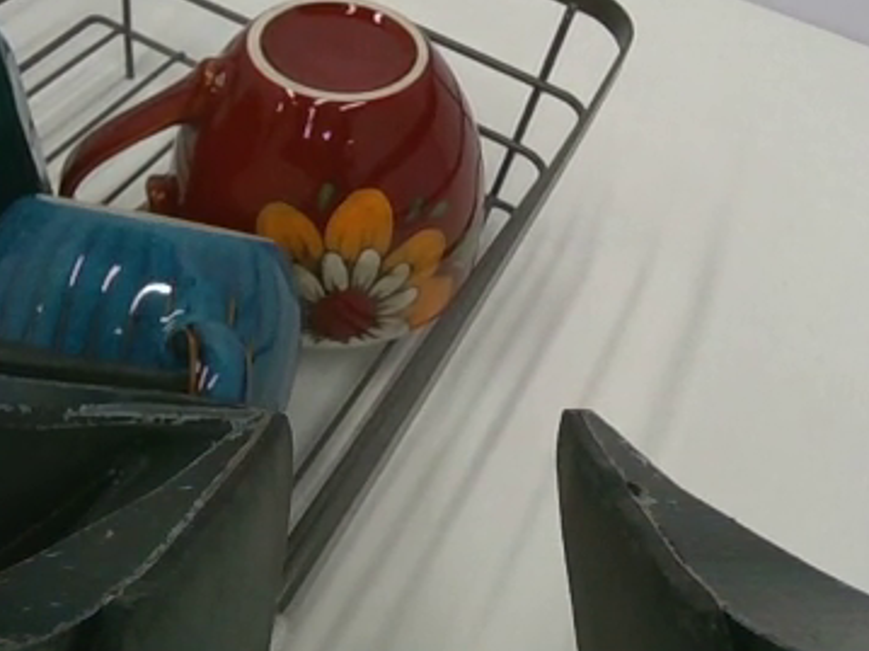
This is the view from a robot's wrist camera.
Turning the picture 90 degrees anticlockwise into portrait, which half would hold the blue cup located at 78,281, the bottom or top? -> Bottom.
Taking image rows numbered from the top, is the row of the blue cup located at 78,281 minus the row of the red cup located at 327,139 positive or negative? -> Positive.
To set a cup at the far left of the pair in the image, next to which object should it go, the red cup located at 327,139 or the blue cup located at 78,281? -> The blue cup.
